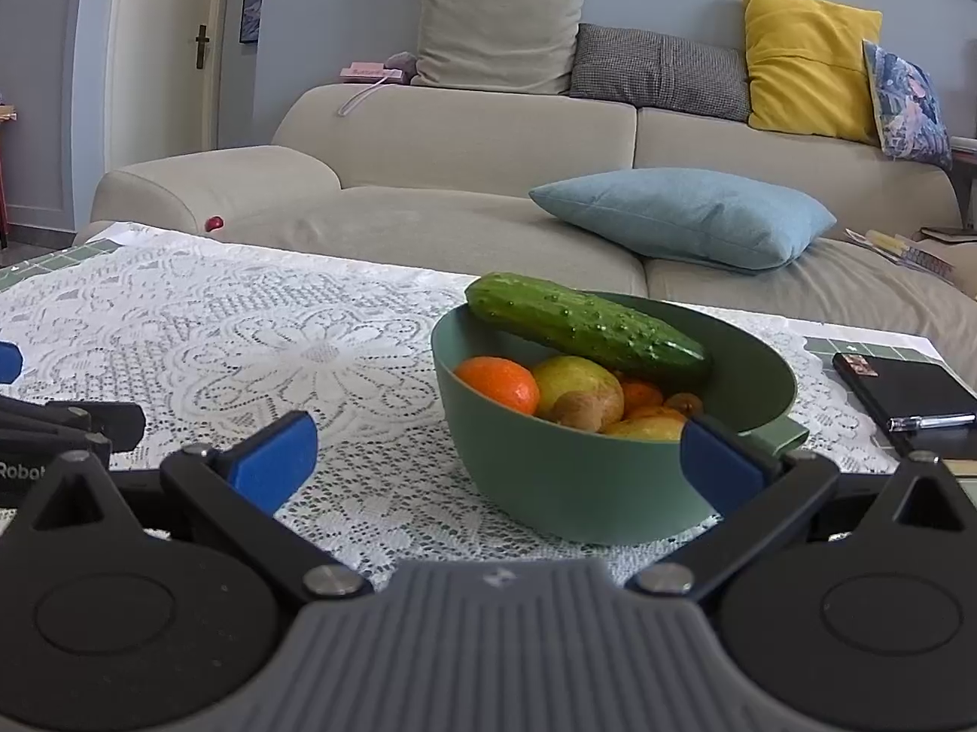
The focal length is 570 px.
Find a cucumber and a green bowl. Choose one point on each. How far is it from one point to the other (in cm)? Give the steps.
Cucumber: at (582, 324), depth: about 32.1 cm
Green bowl: at (585, 487), depth: about 22.4 cm
Offset across the image: about 6.3 cm
Depth offset = 32.1 - 22.4 = 9.7 cm
Straight-line distance = sqrt(offset across the image^2 + depth offset^2) = sqrt(6.3^2 + 9.7^2) = 11.6 cm
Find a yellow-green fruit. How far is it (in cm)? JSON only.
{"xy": [561, 375], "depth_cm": 30.6}
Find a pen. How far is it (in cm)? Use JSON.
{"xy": [912, 423], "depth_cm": 34.1}
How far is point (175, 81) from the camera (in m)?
2.52
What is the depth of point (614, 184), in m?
0.90
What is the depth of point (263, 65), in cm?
167.8
